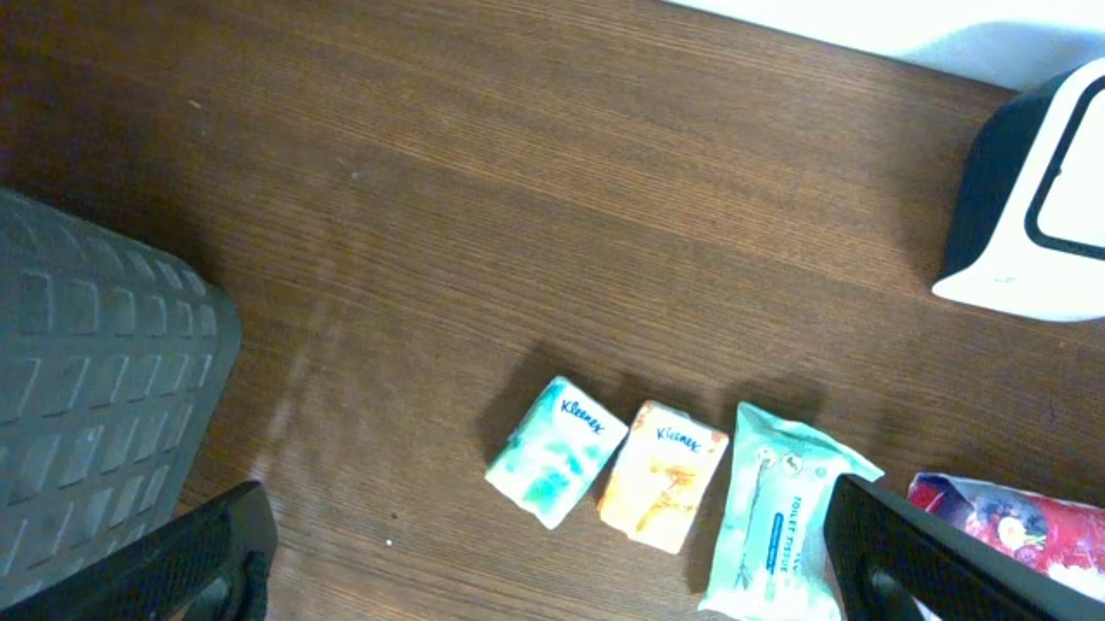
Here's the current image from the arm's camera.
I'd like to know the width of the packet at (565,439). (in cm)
5.2
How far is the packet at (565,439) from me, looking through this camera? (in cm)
32.7
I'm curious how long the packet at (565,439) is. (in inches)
2.9
